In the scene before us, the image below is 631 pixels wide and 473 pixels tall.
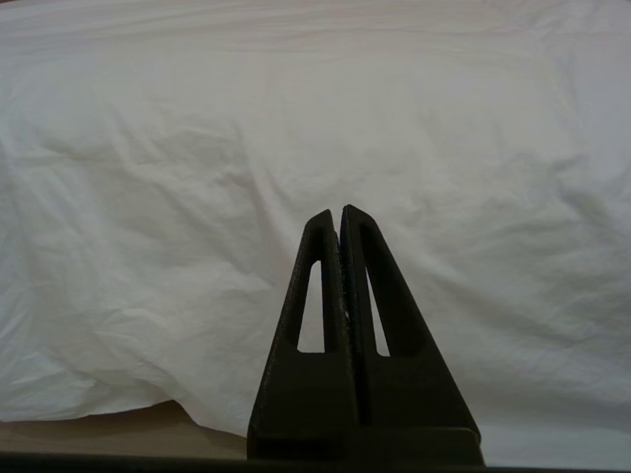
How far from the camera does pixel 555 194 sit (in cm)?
40.5

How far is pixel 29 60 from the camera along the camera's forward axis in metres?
0.504

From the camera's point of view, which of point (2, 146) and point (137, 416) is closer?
point (2, 146)

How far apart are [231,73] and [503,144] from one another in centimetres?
29.2

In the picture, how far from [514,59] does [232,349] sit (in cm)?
45.1

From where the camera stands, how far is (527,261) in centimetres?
41.7

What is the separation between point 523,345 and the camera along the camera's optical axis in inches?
17.47

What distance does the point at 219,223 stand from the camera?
439 mm

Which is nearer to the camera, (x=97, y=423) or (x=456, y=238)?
(x=456, y=238)

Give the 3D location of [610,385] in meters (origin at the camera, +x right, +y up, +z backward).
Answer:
(0.310, -0.157, -0.455)

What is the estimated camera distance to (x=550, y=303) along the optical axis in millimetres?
430

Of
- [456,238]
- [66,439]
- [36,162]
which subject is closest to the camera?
[456,238]

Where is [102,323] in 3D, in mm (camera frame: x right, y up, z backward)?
(-233, -96, -460)

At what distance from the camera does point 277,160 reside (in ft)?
1.387

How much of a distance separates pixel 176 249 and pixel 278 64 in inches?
9.15

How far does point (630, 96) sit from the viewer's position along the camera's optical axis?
1.413 feet

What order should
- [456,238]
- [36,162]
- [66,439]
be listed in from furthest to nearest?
[66,439], [36,162], [456,238]

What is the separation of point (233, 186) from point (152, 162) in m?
0.089

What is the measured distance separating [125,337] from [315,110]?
317mm

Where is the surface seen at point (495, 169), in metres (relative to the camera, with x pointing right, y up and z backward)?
(0.170, 0.064, -0.411)

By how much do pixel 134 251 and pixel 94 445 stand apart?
0.476m

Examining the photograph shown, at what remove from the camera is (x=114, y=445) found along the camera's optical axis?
2.368 feet

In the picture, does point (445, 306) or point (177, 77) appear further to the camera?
point (177, 77)
